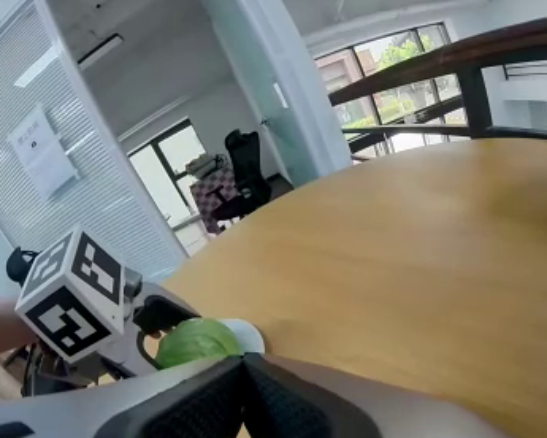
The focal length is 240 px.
Question: The spot at pixel (227, 340) — depth? Report lengths in metres.
Answer: 0.22

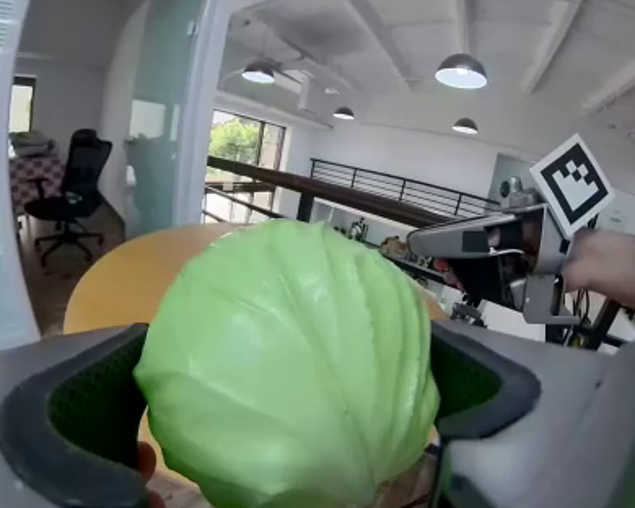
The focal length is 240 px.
Question: The spot at pixel (98, 72) — depth? Report lengths in metres.
Answer: 2.04

